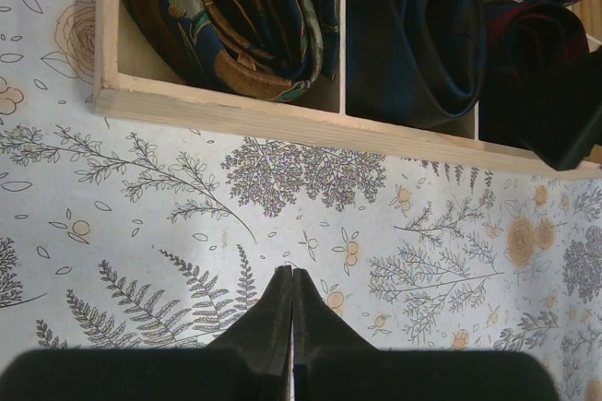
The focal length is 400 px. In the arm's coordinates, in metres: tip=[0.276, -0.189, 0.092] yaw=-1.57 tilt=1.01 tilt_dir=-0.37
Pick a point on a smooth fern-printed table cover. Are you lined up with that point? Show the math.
Smooth fern-printed table cover: pixel (104, 230)
Where the gripper would land if lowered straight down: (220, 262)
Error right in the image ≈ -0.060 m
Error up in the image ≈ 0.017 m
Image right, in the arm's axes = (cos(yaw), sin(yaw)) = (cos(-1.57), sin(-1.57)) = (0.001, -1.000)
Image up, in the arm's axes = (-sin(yaw), cos(yaw)) = (1.000, 0.001)
Move = error right × image right + error up × image up = -0.060 × (0.001, -1.000) + 0.017 × (1.000, 0.001) = (0.017, 0.060) m
Goal = tip + move = (0.276, -0.189) + (0.017, 0.060) = (0.293, -0.129) m
Distance to move = √(0.017² + 0.060²) = 0.062 m
Lined up (within 0.02 m)? 0.062 ≥ 0.02, so no
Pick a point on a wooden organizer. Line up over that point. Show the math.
Wooden organizer: pixel (142, 92)
Where the gripper would land if lowered straight down: (220, 262)
Error right in the image ≈ -0.050 m
Error up in the image ≈ 0.072 m
Image right, in the arm's axes = (cos(yaw), sin(yaw)) = (cos(-1.57), sin(-1.57)) = (0.001, -1.000)
Image up, in the arm's axes = (-sin(yaw), cos(yaw)) = (1.000, 0.001)
Move = error right × image right + error up × image up = -0.050 × (0.001, -1.000) + 0.072 × (1.000, 0.001) = (0.072, 0.050) m
Goal = tip + move = (0.276, -0.189) + (0.072, 0.050) = (0.348, -0.139) m
Distance to move = √(0.072² + 0.050²) = 0.088 m
Lined up before moving (within 0.02 m)? 0.088 ≥ 0.02, so no
